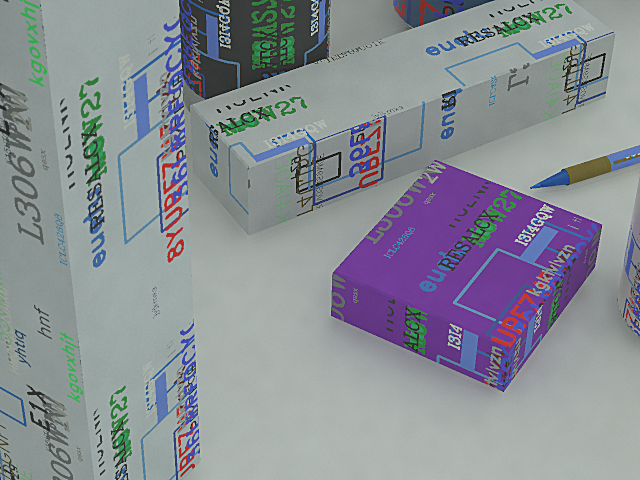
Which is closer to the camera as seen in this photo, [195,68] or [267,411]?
[267,411]

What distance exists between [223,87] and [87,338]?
0.25 meters

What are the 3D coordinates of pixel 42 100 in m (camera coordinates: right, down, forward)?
(-0.074, -0.037, 0.441)

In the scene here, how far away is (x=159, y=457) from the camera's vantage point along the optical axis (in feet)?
1.89

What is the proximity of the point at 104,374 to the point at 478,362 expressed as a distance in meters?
0.17

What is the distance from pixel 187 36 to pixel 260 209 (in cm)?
9.4

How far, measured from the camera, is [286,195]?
69.6cm

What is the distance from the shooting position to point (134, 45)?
1.514 feet

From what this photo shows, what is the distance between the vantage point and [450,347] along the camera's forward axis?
0.64 metres

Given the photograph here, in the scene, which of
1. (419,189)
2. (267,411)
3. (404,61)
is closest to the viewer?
(267,411)

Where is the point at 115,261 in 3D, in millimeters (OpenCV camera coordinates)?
(-62, 7, 499)

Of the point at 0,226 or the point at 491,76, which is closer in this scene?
the point at 0,226

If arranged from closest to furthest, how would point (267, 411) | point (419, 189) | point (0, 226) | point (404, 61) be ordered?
1. point (0, 226)
2. point (267, 411)
3. point (419, 189)
4. point (404, 61)

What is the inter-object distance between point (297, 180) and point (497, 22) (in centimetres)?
13.2

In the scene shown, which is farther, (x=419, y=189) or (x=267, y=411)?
(x=419, y=189)

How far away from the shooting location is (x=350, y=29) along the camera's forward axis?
0.82m

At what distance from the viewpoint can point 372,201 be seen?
0.72 metres

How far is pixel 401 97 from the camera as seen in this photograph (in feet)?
2.33

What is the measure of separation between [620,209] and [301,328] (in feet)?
0.52

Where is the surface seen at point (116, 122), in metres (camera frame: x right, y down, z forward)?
(-0.058, -0.033, 0.469)

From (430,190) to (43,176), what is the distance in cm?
25.5

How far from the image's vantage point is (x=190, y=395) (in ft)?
1.89

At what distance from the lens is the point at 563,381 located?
63.9 cm
